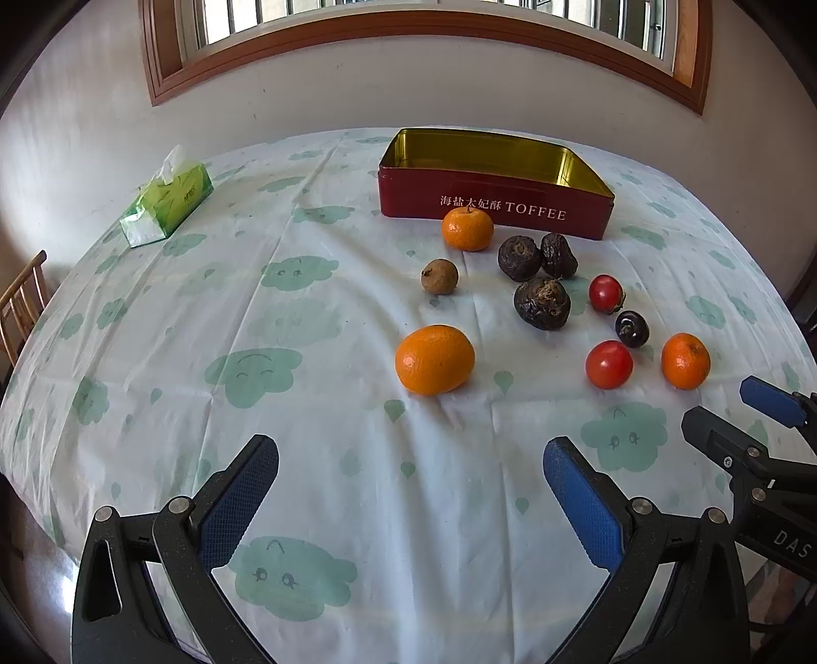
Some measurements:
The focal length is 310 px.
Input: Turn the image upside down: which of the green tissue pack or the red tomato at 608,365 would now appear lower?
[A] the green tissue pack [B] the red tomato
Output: [A] the green tissue pack
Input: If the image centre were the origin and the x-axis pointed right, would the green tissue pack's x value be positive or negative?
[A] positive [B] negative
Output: [B] negative
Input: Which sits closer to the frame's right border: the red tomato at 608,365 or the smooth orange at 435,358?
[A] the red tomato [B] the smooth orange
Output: [A] the red tomato
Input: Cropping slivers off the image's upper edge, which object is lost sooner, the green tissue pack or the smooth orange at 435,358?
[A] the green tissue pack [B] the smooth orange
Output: [A] the green tissue pack
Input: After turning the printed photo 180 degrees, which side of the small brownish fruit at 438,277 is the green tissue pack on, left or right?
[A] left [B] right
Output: [B] right
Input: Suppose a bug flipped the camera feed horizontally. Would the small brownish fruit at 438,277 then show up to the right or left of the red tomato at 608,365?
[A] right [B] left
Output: [A] right
